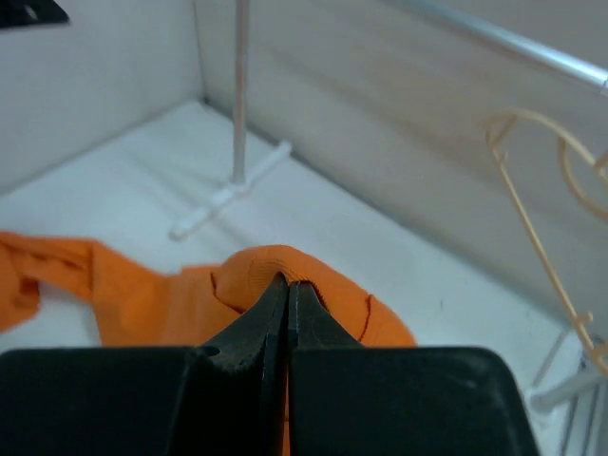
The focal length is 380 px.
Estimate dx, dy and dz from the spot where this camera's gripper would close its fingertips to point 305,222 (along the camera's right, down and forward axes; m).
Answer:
(0.004, -0.037, 0.672)

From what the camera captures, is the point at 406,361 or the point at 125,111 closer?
the point at 406,361

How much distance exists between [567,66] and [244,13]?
0.42m

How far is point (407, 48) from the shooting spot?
0.64 m

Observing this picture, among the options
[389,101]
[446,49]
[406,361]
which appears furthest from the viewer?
[389,101]

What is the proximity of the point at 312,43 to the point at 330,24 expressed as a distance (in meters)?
0.06

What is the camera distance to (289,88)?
86.4cm

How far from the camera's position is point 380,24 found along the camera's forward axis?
642 millimetres

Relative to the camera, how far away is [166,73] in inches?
37.17

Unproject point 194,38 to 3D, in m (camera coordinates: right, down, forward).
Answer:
(-0.287, -0.494, 0.957)

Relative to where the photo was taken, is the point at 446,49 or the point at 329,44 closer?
the point at 446,49

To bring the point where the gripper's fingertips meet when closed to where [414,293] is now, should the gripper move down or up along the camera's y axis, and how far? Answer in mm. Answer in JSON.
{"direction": "down", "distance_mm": 104}

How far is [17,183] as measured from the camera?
78.6cm

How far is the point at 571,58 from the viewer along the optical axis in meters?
0.33

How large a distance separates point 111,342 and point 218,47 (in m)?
0.73

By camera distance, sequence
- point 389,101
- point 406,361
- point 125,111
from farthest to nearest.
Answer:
point 125,111 → point 389,101 → point 406,361

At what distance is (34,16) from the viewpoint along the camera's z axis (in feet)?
1.29

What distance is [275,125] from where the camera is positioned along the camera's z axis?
0.96 metres

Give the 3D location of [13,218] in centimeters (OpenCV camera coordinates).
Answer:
(-58.0, -2.3, 73.6)

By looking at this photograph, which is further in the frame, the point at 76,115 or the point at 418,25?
the point at 76,115

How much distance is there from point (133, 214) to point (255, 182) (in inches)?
10.58

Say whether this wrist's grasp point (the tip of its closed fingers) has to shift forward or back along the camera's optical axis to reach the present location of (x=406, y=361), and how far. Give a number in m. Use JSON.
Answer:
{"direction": "back", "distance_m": 0.116}

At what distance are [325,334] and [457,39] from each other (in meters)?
0.63

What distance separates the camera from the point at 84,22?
727mm

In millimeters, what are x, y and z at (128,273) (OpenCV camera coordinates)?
(-308, 74, 649)

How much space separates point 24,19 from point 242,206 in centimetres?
49.4

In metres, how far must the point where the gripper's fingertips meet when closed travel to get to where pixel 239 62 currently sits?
0.55
